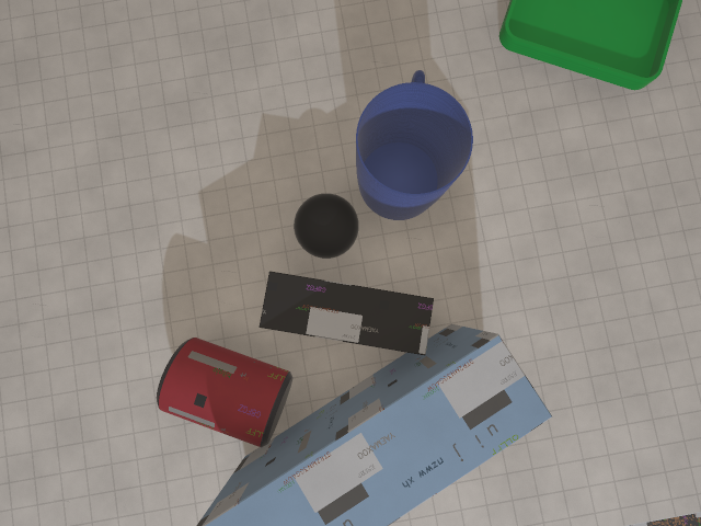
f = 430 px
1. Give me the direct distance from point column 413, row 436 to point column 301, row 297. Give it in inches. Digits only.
6
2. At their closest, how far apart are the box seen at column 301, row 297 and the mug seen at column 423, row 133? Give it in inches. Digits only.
3
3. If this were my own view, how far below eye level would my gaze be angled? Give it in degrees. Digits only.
85
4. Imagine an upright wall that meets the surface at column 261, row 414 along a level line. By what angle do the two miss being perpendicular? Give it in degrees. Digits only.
1
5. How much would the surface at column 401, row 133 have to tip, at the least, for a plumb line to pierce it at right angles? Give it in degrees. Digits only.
87
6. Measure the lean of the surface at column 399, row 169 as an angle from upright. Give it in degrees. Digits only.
90
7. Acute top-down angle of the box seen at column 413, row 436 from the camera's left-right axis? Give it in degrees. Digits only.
32
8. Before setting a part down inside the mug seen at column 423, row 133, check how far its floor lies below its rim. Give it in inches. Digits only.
5
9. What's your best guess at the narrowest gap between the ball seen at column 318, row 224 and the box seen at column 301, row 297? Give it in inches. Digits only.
1
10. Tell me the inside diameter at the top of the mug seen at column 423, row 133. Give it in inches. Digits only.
4
